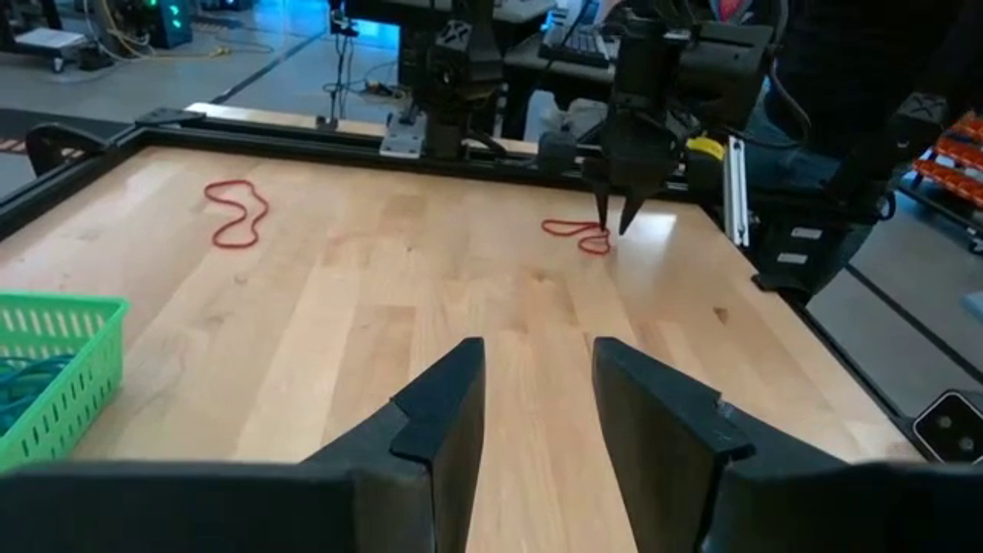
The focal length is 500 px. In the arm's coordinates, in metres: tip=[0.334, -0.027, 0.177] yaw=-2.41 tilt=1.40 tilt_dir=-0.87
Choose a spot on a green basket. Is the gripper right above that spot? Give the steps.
Green basket: at (52, 324)
Where the gripper would land: below the picture
Offset right in the picture ≈ -0.256 m
Offset up in the picture ≈ 0.153 m
Picture right, in the arm's axes = (cos(yaw), sin(yaw)) = (cos(-2.41), sin(-2.41)) = (-0.744, -0.668)
Picture up, in the arm's axes = (-sin(yaw), cos(yaw)) = (0.668, -0.744)
Move = offset right × picture right + offset up × picture up = -0.256 × (-0.744, -0.668) + 0.153 × (0.668, -0.744) = (0.293, 0.057) m
New position = tip + move = (0.334, -0.027) + (0.293, 0.057) = (0.627, 0.030) m
Length of the move = √(0.293² + 0.057²) = 0.298 m
Lined up (within 0.02 m)? 0.298 ≥ 0.02, so no
